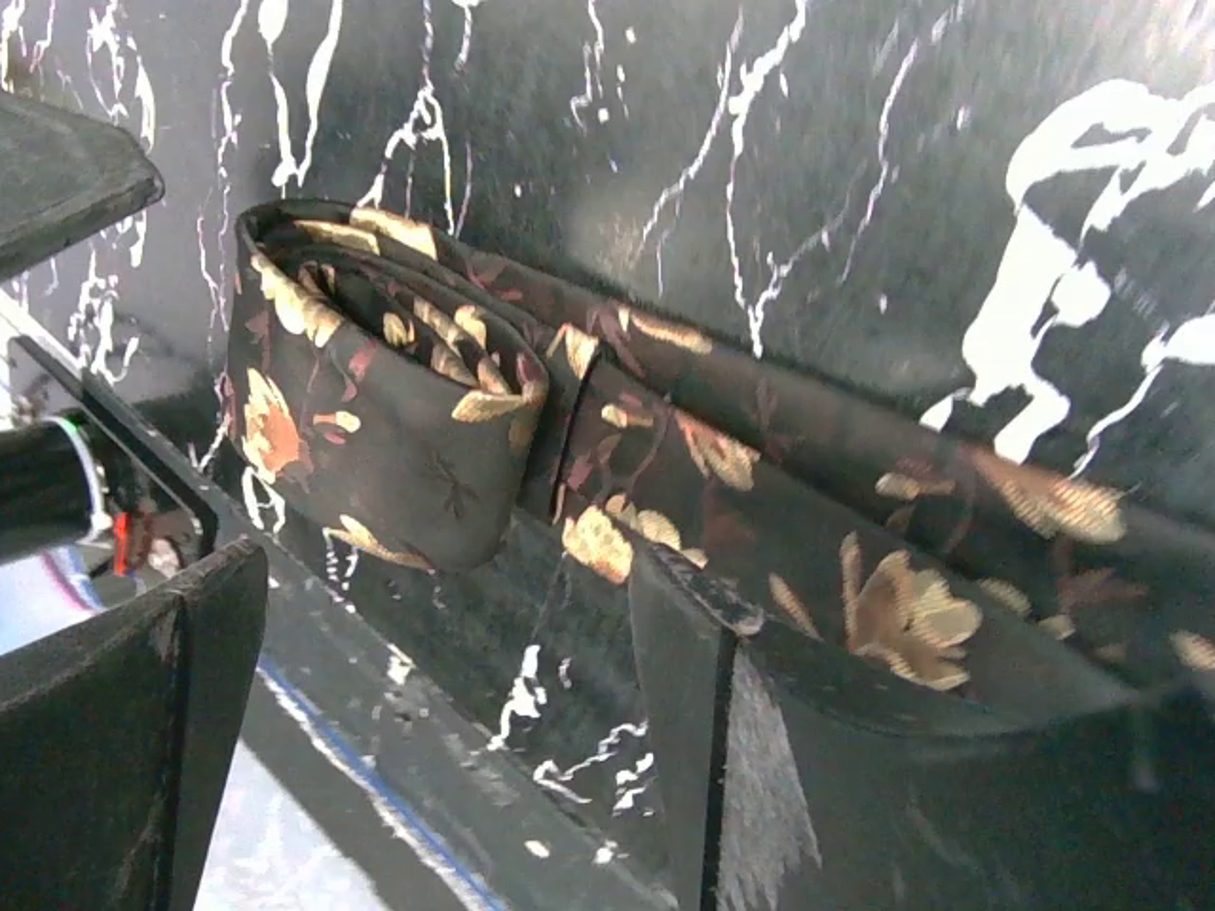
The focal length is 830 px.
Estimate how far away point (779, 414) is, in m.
0.17
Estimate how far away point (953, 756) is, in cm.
4.9
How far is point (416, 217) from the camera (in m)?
0.23
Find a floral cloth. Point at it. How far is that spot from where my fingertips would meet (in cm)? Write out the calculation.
Where the fingertips would meet: at (443, 561), depth ~ 14.9 cm
Floral cloth: at (454, 390), depth ~ 16.8 cm
Ahead = object depth - fingertip depth = 16.8 - 14.9 = 1.9 cm
Right of the fingertips ~ 0.1 cm
Down from the fingertips ~ -3.3 cm
Distance = sqrt(ahead**2 + right**2 + down**2) = sqrt(1.9**2 + 0.1**2 + (-3.3)**2) = 3.8 cm
